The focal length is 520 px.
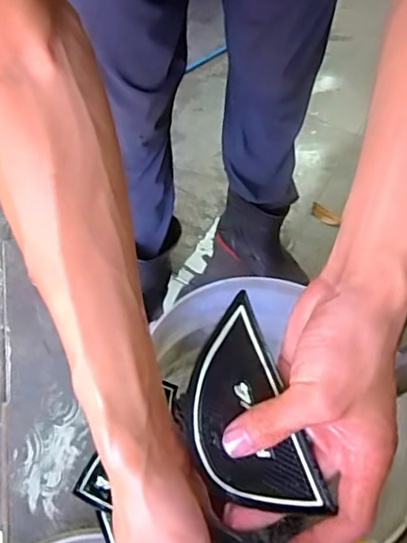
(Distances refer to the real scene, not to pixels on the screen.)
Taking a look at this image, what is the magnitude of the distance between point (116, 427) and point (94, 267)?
8.8cm

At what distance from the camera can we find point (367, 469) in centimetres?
31.2

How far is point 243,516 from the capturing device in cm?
32.6

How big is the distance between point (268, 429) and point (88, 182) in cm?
16.9

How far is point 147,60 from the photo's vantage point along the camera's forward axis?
0.562 metres

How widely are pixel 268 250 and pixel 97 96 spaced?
745 millimetres

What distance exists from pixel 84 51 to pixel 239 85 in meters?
0.545

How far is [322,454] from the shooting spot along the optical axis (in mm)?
339

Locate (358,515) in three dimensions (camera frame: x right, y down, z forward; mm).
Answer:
(78, 129, 320)

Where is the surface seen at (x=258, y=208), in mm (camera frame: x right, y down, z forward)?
(89, -125, 979)

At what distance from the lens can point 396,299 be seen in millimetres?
300

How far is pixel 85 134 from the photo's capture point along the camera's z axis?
0.274 m

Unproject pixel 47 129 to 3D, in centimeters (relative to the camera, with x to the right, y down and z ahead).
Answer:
(-8.5, -7.8, 26.0)

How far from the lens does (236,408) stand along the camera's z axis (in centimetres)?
32.9

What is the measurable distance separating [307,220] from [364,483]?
3.150 feet

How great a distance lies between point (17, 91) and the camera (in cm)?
25.3

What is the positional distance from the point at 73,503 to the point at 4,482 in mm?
117

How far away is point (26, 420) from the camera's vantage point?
87.3 centimetres
